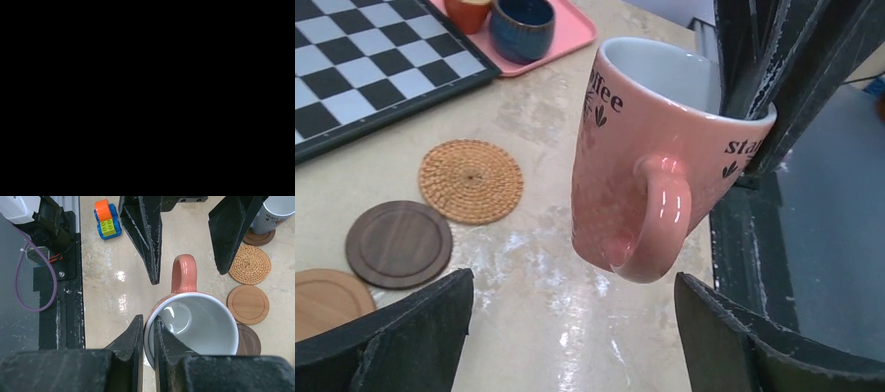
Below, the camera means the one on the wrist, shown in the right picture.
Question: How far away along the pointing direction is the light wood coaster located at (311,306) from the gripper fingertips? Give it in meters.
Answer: 0.072 m

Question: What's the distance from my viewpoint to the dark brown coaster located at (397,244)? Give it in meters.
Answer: 0.350 m

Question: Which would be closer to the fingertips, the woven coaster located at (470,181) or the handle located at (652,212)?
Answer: the handle

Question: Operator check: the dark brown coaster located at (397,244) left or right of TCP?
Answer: left

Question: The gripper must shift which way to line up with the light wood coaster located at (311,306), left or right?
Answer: left

